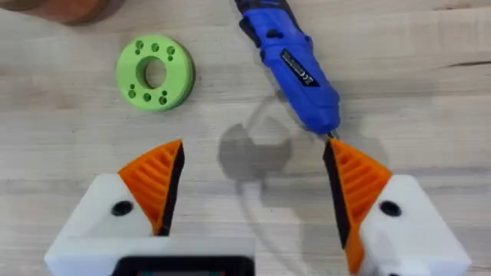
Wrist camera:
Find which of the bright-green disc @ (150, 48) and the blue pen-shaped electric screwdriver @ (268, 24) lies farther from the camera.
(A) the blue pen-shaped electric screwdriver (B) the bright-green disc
B
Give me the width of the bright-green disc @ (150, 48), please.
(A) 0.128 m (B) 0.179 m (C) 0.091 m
C
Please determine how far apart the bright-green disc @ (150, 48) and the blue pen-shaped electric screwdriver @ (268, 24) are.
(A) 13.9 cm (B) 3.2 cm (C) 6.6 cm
A
